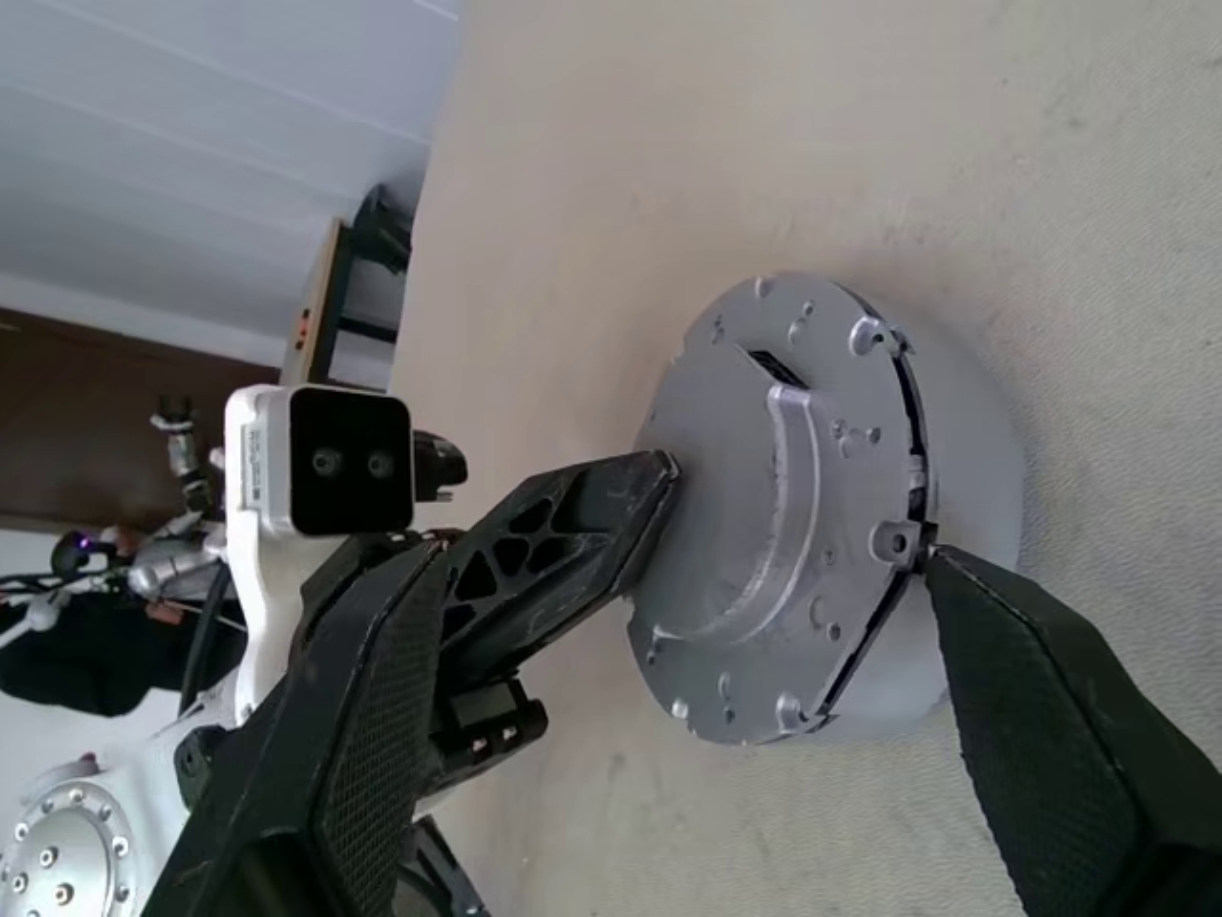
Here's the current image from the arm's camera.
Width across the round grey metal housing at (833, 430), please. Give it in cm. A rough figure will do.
About 6 cm.
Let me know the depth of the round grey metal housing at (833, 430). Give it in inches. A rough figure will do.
Depth: 5 in.
